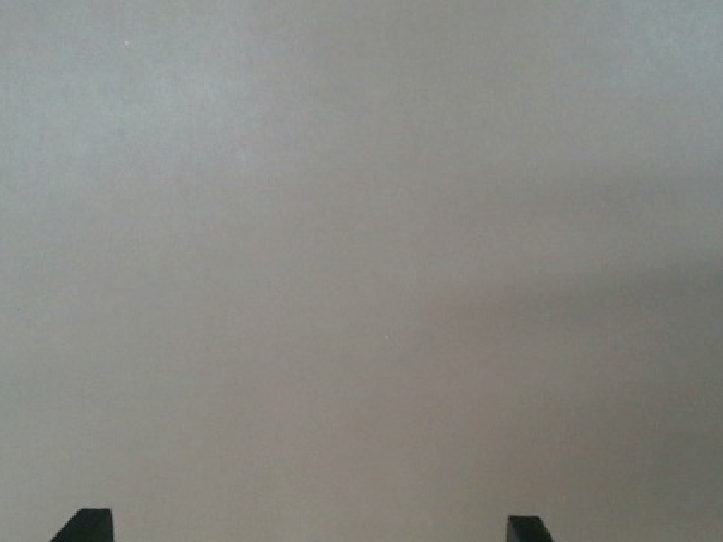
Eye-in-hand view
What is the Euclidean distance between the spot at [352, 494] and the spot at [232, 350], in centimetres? Straight line: 18.7 cm.
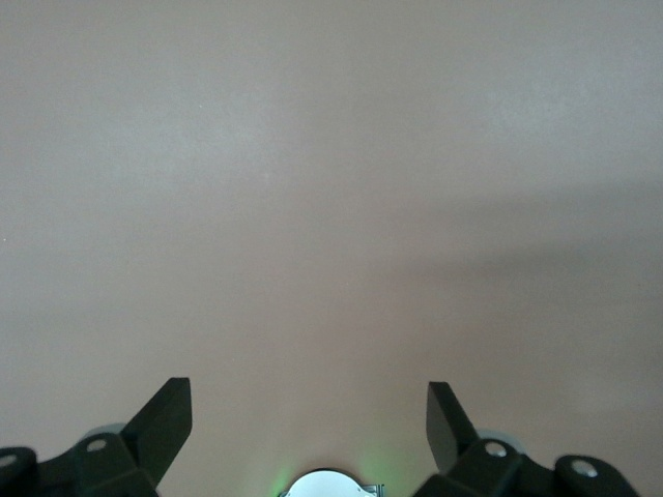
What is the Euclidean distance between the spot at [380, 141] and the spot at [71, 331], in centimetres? Straight line: 58.5 cm.
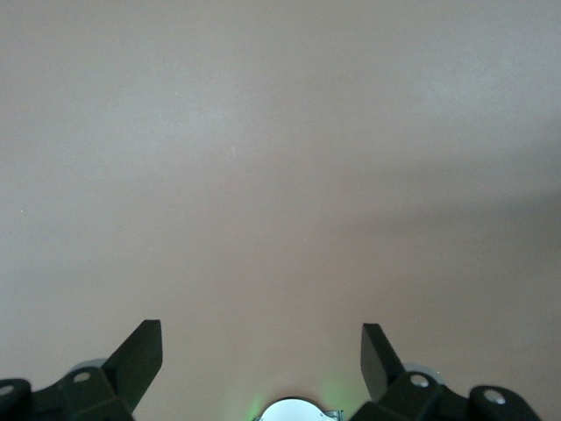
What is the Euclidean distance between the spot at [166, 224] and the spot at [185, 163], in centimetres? Straight line: 12.2 cm.
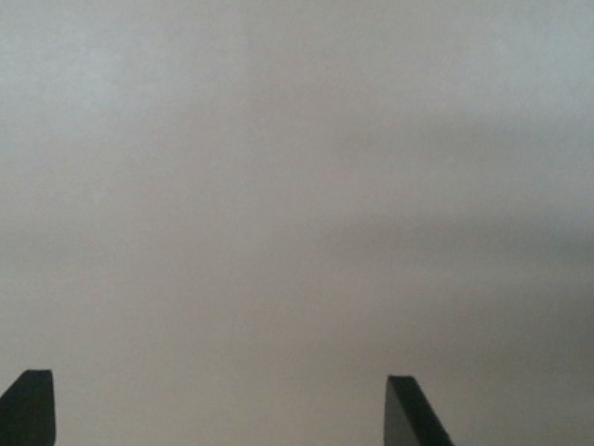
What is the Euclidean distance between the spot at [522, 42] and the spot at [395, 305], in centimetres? Straight line: 25.9 cm.
